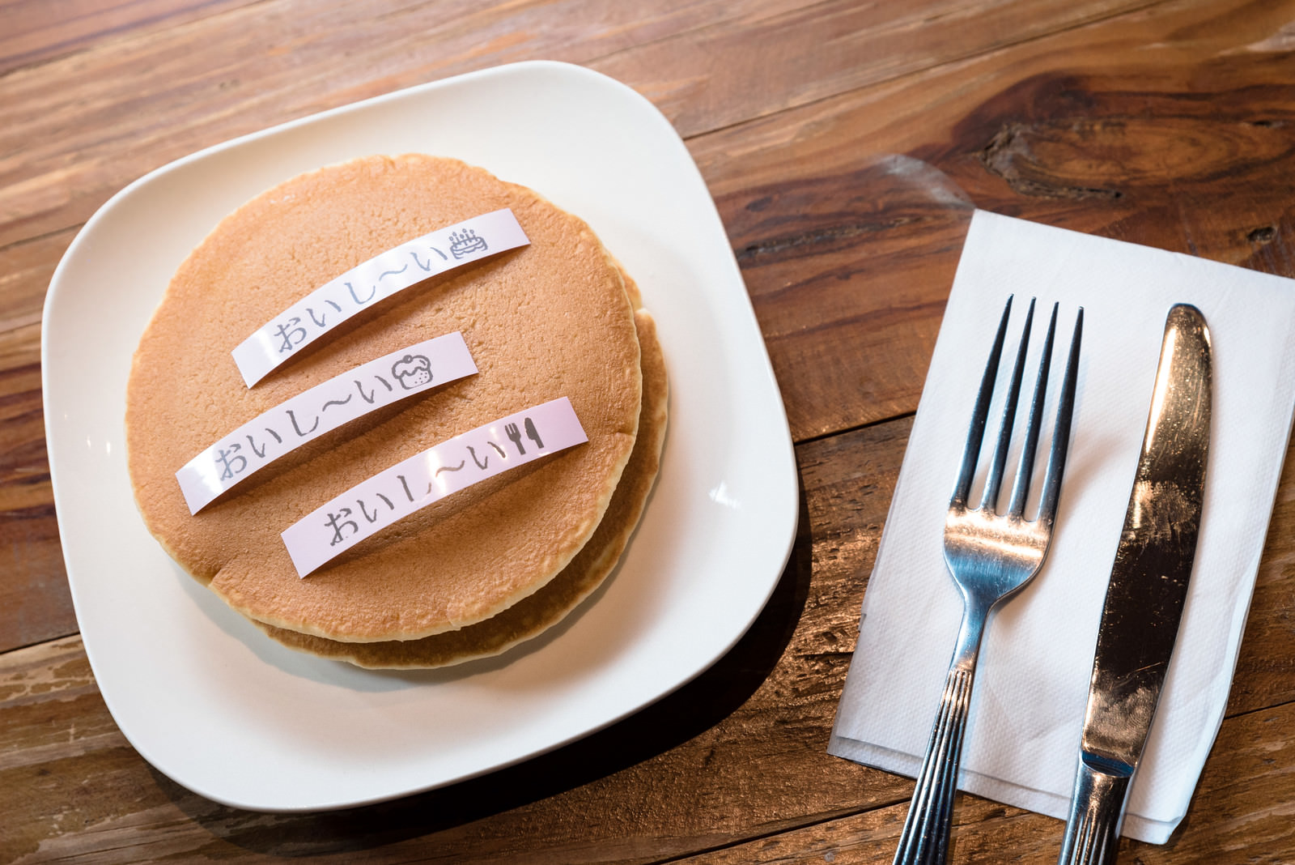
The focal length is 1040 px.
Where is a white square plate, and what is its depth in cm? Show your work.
Pixel: (482, 705)
Edges: (109, 705), (725, 238)
Size in pixels = √((725 − 109)² + (705 − 238)²) = 773 px
True size ≈ 19.7 cm
Distance from the camera = focal length × true size ÷ size in pixels = 1040 × 19.7 ÷ 773 = 26.5 cm
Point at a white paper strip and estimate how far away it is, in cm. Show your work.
Pixel: (430, 479)
Edges: (288, 549), (573, 412)
Size in pixels = √((573 − 288)² + (549 − 412)²) = 316 px
True size ≈ 7.3 cm
Distance from the camera = focal length × true size ÷ size in pixels = 1040 × 7.3 ÷ 316 = 24.0 cm
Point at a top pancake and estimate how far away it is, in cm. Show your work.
Pixel: (515, 358)
Edges: (137, 490), (631, 311)
Size in pixels = √((631 − 137)² + (490 − 311)²) = 525 px
True size ≈ 12.7 cm
Distance from the camera = focal length × true size ÷ size in pixels = 1040 × 12.7 ÷ 525 = 25.2 cm
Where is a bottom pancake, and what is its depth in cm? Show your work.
Pixel: (560, 585)
Edges: (369, 667), (664, 438)
Size in pixels = √((664 − 369)² + (667 − 438)²) = 373 px
True size ≈ 9.2 cm
Distance from the camera = focal length × true size ÷ size in pixels = 1040 × 9.2 ÷ 373 = 25.7 cm
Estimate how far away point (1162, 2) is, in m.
0.32
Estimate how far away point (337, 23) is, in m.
0.33
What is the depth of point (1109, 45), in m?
0.32
